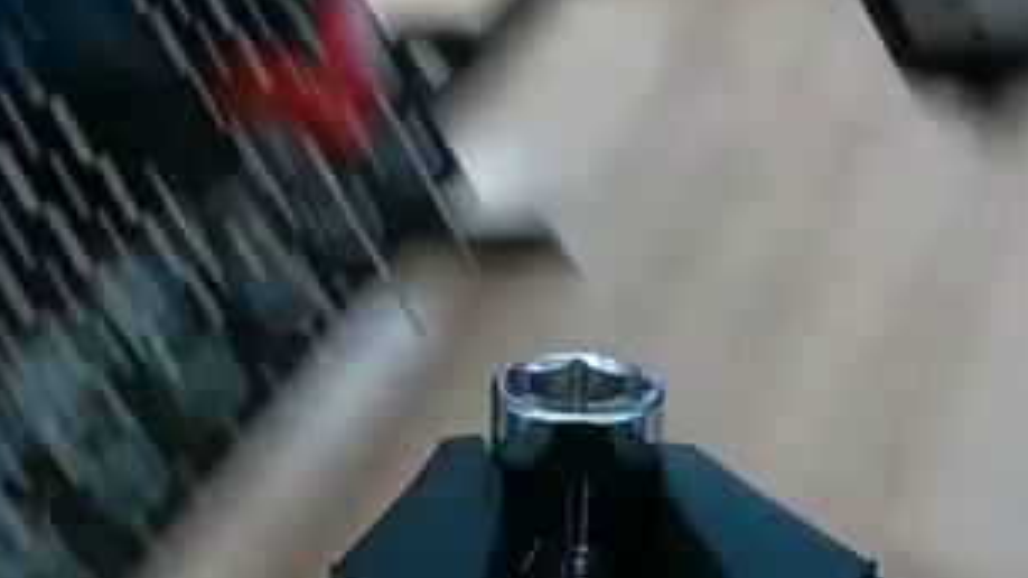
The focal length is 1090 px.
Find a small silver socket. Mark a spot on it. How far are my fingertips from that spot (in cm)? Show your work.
Where the fingertips would meet: at (564, 496), depth ≈ 11.0 cm
Small silver socket: at (576, 472), depth ≈ 9.5 cm
Forward = object depth - fingertip depth = 9.5 - 11.0 = -1.5 cm
Right of the fingertips ≈ 0.0 cm
Down from the fingertips ≈ -0.5 cm
Total distance = √(forward² + right² + down²) = √((-1.5)² + 0.0² + (-0.5)²) = 1.6 cm
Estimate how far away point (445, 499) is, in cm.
8.9
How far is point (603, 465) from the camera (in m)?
0.094
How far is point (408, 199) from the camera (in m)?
0.454
